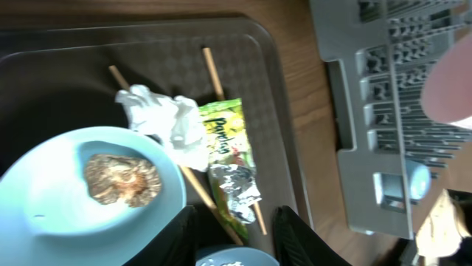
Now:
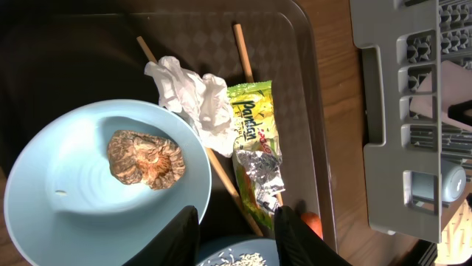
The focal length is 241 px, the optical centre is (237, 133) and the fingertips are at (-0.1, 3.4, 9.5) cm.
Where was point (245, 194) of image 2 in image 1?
[221, 206]
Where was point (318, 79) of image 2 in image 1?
[286, 93]
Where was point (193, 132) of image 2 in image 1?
[165, 152]
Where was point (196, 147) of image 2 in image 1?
[169, 165]
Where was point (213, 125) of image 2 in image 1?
[184, 144]
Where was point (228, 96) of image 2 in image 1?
[201, 115]
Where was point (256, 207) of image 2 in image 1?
[231, 218]
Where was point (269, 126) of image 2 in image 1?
[241, 140]
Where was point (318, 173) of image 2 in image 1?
[293, 180]
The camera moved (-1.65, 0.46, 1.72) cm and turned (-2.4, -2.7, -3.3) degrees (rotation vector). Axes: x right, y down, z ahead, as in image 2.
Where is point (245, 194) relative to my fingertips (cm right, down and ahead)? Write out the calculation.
Same point in image 1: (221, 206)
Lens distortion: small
With the camera's turn undone = (221, 206) rotated by (2.4, 2.7, 3.3) degrees = (229, 194)
Disparity in x = 229 - 245 = -16 px
Pixels from centre = 229 - 237 = -8 px
Depth = (focal length · move right - pixels from centre · move ahead) / disparity = (241 · (-1.65) - (-8) · 1.72) / (-16) = (-397.65 - (-13.76)) / (-16) = -383.89 / (-16) = 24.0 cm
Right of the camera = (x - centre x) · depth / focal length = (245 - 237) · 24.0 / 241 = 0.8 cm
Down from the camera = (y - centre y) · depth / focal length = (194 - 133) · 24.0 / 241 = 6.1 cm
From the fingertips = (right, down, depth) - fingertips = (0.8, 6.1, 24.0) - (-0.1, 3.4, 9.5) = (0.9, 2.7, 14.5) cm
Would the fingertips close on that exact spot? no
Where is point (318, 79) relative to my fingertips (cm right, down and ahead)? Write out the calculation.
Same point in image 1: (286, 93)
Lens distortion: small
With the camera's turn undone = (286, 93) rotated by (2.4, 2.7, 3.3) degrees = (301, 85)
Disparity in x = 301 - 318 = -17 px
Pixels from centre = 301 - 237 = 64 px
Depth = (focal length · move right - pixels from centre · move ahead) / disparity = (241 · (-1.65) - 64 · 1.72) / (-17) = (-397.65 - 110.08) / (-17) = -507.73 / (-17) = 29.9 cm
Right of the camera = (x - centre x) · depth / focal length = (318 - 237) · 29.9 / 241 = 10.0 cm
Down from the camera = (y - centre y) · depth / focal length = (79 - 133) · 29.9 / 241 = -6.7 cm
From the fingertips = (right, down, depth) - fingertips = (10.0, -6.7, 29.9) - (-0.1, 3.4, 9.5) = (10.1, -10.1, 20.4) cm
Would the fingertips close on that exact spot? no
